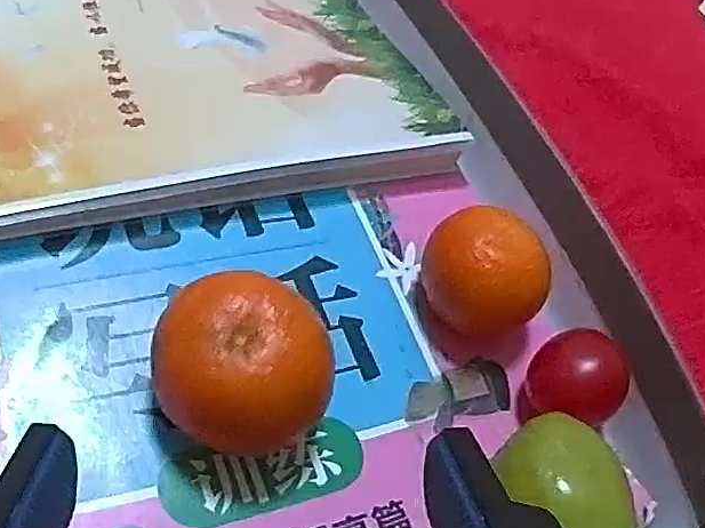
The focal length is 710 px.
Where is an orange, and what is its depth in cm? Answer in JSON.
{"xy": [242, 359], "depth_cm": 14.5}
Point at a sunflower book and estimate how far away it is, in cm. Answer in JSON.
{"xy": [7, 85], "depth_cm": 20.4}
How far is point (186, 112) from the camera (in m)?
0.212
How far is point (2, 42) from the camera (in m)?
0.215
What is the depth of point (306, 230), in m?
0.208
